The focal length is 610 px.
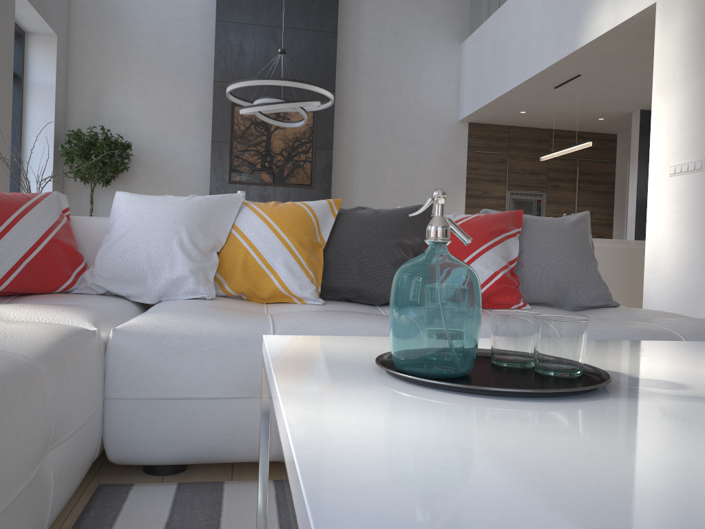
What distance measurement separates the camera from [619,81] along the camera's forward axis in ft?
20.5

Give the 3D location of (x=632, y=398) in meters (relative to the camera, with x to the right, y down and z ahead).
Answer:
(0.35, 0.17, 0.76)

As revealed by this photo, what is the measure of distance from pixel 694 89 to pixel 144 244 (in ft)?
11.8

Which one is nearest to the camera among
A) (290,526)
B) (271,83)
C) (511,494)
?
(511,494)

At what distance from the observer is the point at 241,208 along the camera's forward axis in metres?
2.36

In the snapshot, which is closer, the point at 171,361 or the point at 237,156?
the point at 171,361

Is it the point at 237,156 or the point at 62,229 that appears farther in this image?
the point at 237,156

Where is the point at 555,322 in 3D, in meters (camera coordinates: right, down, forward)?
(0.29, 0.08, 0.87)

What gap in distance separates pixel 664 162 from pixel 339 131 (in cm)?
460

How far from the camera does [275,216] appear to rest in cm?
228

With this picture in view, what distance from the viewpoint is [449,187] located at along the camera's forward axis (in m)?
8.32

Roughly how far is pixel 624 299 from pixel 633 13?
239 centimetres

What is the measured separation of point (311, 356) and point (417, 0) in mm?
8156

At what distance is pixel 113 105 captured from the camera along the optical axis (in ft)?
24.7

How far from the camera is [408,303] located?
825 mm

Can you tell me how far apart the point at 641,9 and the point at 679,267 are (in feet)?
6.44

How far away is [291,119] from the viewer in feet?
24.9

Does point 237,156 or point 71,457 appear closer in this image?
point 71,457

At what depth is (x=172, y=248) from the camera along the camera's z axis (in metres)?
2.13

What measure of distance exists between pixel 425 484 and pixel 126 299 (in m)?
1.92

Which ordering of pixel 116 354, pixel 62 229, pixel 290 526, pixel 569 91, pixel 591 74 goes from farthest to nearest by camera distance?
pixel 569 91 → pixel 591 74 → pixel 62 229 → pixel 116 354 → pixel 290 526

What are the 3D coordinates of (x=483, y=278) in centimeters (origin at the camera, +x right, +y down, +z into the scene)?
(50, 5, 232)

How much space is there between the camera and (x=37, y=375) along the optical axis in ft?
3.48
